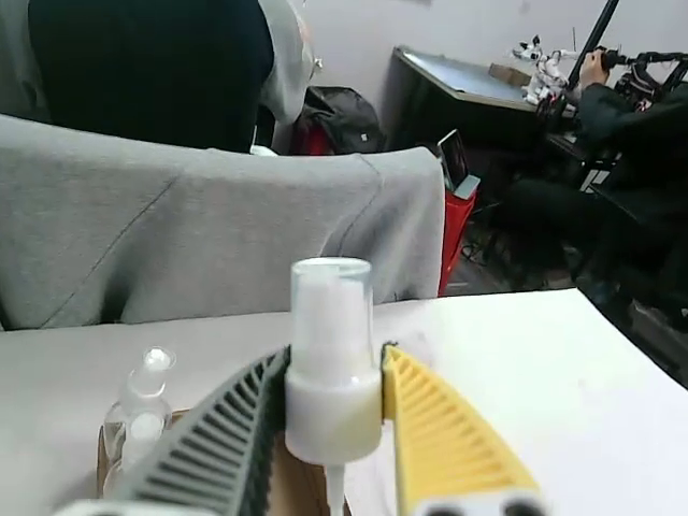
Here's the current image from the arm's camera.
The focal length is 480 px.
Could you estimate how far point (133,444) is from the camera? Report lengths in m. Use a full sentence. Answer: Point (133,444) is at a depth of 0.25 meters.
What's the depth of point (206,466) in this frame? Report lengths in m. Use a full sentence. Answer: Looking through the camera, point (206,466) is about 0.08 meters away.
In terms of depth, which comes first from the camera: point (686,189) or point (575,87)? Use a full sentence. Answer: Depth-wise, of point (686,189) and point (575,87), the nearer is point (686,189).
So how far away from us is point (481,205) in this picture? Report lengths in m. Use a full sentence. Answer: In this image, the depth of point (481,205) is roughly 2.55 meters.
What's the camera's distance to point (524,153)? Report lengths in m. Use a full sentence. Answer: The depth of point (524,153) is 2.36 meters.
what is distance between point (133,444) and point (546,40)
Report lengths in m. Use a full sentence. Answer: Point (133,444) and point (546,40) are 2.93 meters apart.
Is point (546,40) less than 3.4 meters away from where the picture was taken? Answer yes or no. Answer: yes
Any idea how far point (575,87) is from point (481,205)? Report lengths in m. Use a full sentence. Answer: Point (575,87) and point (481,205) are 0.72 meters apart.
